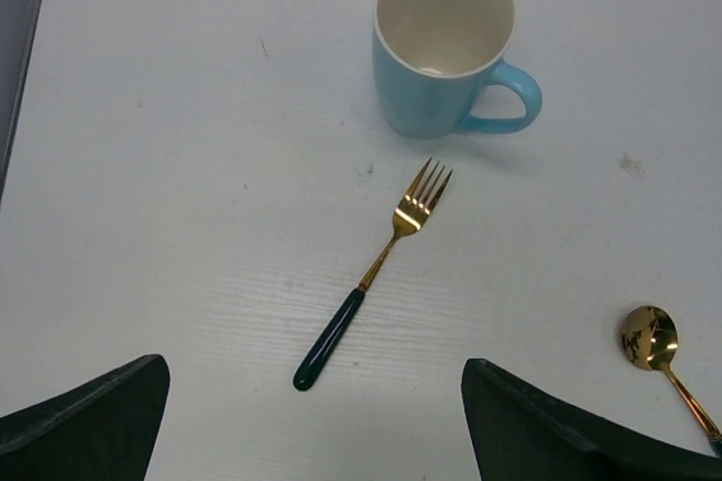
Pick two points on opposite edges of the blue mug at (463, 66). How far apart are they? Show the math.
True size ≈ 8.2 cm
Edges: (374, 66), (514, 66)
Apparent size = 514 − 374 = 140 px
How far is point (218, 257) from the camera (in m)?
0.37
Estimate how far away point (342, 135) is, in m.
0.38
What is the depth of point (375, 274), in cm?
36.3
